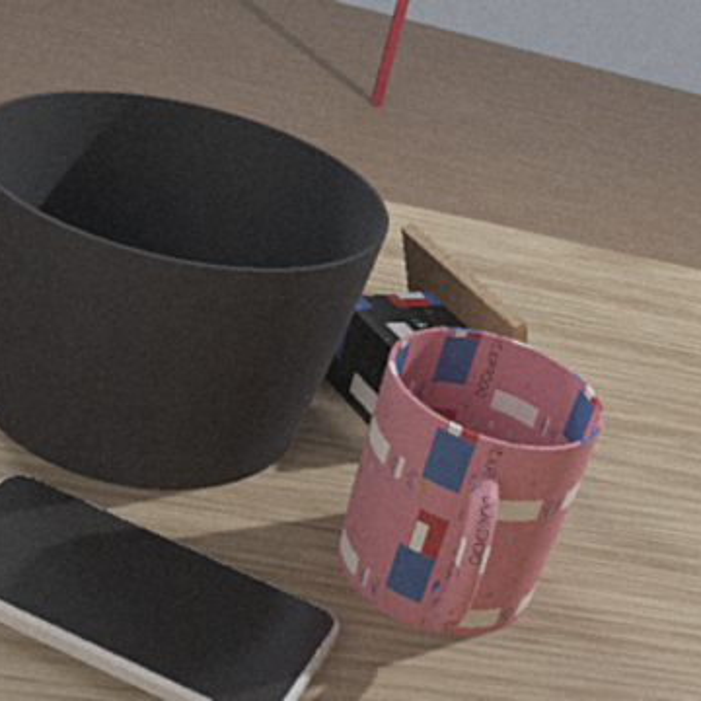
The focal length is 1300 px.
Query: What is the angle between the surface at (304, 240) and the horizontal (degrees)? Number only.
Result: 82
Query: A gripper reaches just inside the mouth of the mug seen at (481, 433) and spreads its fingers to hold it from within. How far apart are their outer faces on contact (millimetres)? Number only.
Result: 81
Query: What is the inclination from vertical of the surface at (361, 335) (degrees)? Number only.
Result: 1
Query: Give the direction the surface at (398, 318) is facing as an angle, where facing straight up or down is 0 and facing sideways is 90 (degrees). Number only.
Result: 0
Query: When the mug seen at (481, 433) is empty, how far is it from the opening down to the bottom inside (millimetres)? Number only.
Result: 82
